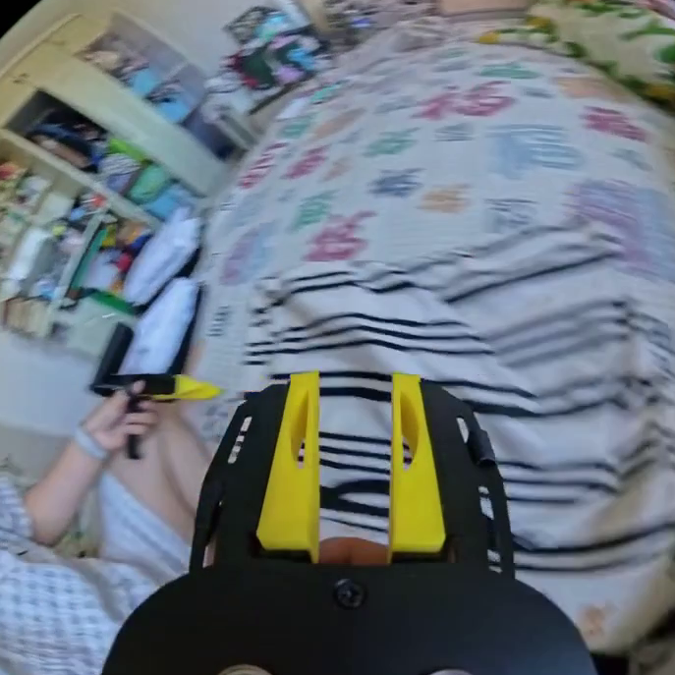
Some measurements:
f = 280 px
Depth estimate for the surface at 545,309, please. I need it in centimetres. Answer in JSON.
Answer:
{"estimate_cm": 26.6}
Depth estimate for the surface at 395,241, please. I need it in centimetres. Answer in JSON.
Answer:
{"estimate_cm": 42.6}
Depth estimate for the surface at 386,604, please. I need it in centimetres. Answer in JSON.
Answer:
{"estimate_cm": 3.5}
